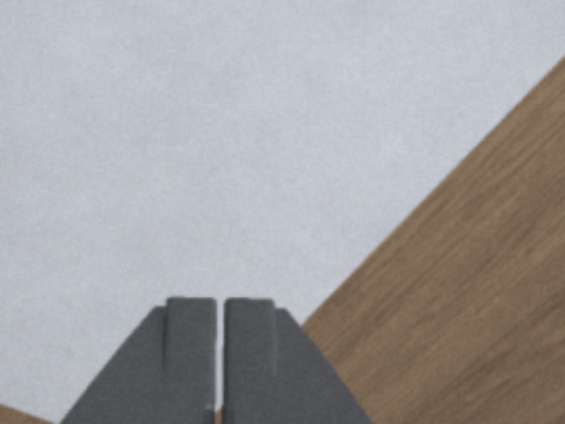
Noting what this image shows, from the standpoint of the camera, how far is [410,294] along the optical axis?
1.454m

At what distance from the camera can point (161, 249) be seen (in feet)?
1.731

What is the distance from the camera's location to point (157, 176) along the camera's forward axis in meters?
0.493

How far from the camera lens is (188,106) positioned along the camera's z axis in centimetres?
46.6

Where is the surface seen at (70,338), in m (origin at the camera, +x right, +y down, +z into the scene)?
(-0.137, 0.081, 0.572)

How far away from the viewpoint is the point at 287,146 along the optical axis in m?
0.484

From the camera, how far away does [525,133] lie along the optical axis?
4.149 ft

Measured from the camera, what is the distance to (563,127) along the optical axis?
1.261 metres

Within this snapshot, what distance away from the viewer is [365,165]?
495 mm

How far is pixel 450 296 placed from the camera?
1460mm
